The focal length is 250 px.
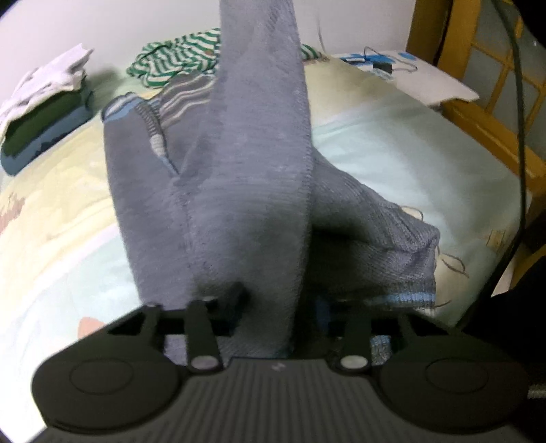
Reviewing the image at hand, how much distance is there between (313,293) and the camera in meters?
0.17

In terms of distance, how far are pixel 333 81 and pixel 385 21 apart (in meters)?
0.95

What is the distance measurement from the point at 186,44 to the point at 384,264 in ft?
2.00

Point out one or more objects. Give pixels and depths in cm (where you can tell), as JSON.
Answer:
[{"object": "green-and-white striped garment", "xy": [171, 61], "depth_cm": 41.3}, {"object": "grey knit sweater", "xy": [246, 170]}, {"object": "bed", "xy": [410, 153], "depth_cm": 26.6}]

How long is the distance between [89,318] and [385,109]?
0.43m

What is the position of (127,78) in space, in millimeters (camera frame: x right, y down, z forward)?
(-368, -356, 451)

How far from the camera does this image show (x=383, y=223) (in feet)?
0.58

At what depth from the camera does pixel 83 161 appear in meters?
0.28

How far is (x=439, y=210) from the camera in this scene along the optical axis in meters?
0.22

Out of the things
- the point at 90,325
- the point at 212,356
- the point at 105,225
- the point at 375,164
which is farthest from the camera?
the point at 375,164

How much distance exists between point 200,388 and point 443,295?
0.18m

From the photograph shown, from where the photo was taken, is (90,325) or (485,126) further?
(485,126)

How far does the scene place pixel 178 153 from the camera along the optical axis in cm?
24.1

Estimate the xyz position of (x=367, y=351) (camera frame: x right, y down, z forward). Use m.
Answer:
(0.024, 0.036, 0.063)

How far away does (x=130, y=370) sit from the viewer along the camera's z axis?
49 millimetres

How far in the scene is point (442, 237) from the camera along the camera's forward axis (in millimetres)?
195

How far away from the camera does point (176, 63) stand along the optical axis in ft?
1.36

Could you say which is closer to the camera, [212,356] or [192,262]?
[212,356]
